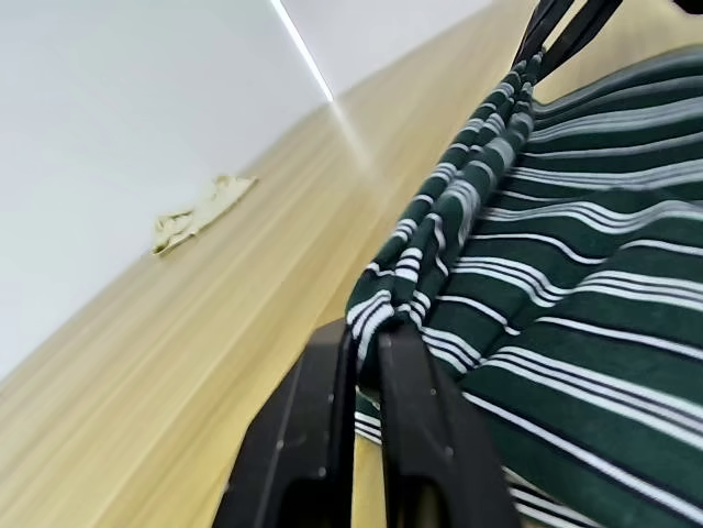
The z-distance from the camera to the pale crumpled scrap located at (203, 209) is 64 cm.
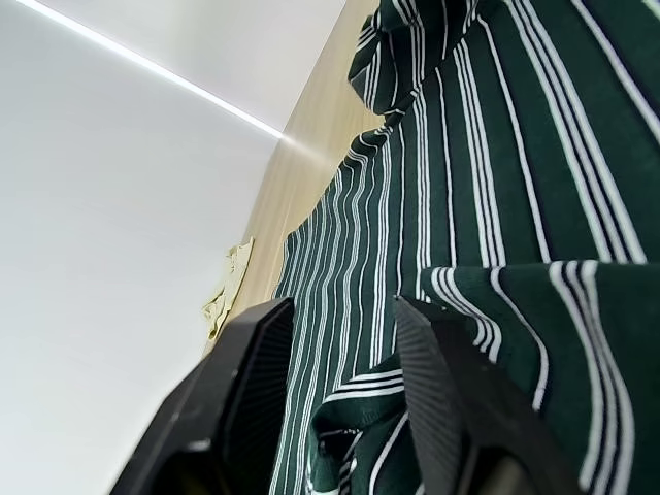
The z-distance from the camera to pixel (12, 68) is 67 cm.
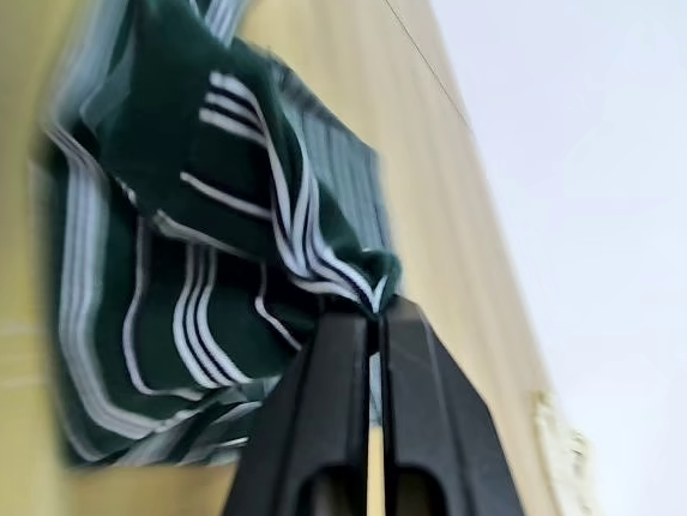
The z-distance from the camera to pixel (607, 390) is 62 cm.
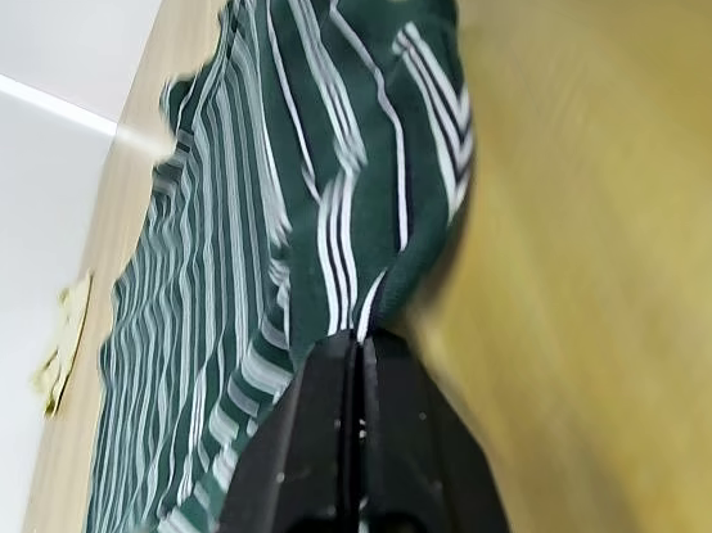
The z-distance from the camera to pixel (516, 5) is 12 cm.
